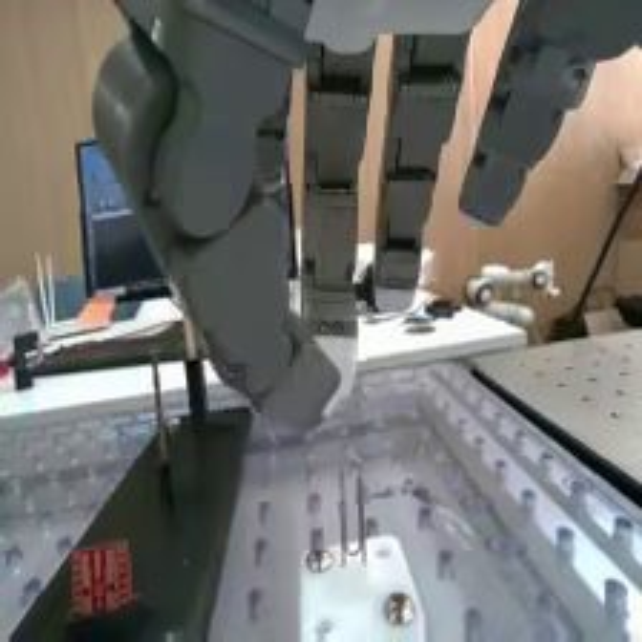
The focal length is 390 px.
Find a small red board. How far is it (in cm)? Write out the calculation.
Position in the image: (101, 577)
Edge pixels: (73, 580), (130, 580)
Apparent size = 130 − 73 = 57 px
Physical size ≈ 1.9 cm
Distance from the camera = focal length × physical size / apparent size = 390 × 1.9 / 57 = 13.0 cm
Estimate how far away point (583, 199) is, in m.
2.735
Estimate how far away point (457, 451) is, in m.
0.224
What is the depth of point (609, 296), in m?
2.770
